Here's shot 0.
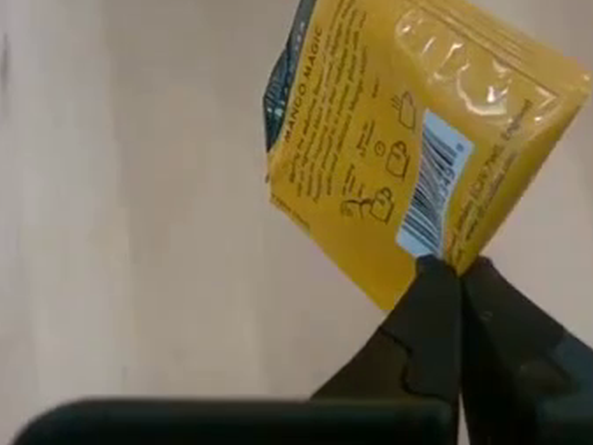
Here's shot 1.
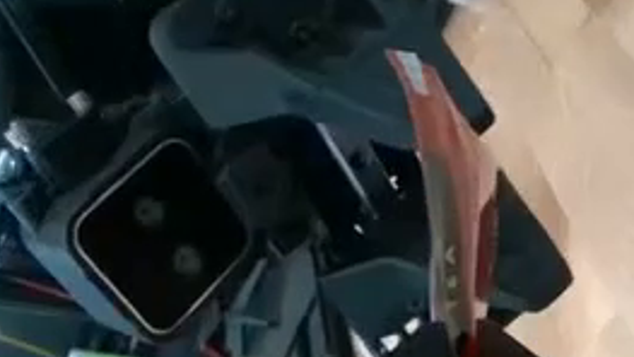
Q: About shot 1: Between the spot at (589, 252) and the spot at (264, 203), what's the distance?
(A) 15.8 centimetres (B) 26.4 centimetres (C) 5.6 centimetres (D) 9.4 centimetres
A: B
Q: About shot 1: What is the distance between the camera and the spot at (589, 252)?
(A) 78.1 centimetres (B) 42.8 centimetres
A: B
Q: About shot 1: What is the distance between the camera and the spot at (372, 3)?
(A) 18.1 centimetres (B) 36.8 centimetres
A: A
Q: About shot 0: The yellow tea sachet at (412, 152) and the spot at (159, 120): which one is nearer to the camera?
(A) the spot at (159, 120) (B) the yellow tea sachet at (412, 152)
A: B
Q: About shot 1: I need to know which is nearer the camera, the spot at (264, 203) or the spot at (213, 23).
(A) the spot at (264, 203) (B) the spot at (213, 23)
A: B
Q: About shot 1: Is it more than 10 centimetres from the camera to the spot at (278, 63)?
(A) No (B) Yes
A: B
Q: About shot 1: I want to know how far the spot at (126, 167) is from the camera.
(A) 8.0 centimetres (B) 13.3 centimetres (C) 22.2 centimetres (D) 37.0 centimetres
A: C
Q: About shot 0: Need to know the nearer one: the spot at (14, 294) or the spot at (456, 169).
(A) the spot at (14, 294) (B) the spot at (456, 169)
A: B
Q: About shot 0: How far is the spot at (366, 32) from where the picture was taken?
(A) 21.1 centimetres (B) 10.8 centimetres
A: B
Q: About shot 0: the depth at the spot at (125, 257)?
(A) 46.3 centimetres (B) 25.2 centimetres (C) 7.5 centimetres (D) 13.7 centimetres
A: B
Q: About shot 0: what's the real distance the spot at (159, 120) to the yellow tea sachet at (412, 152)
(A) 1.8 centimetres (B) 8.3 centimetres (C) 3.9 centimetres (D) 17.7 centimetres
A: D
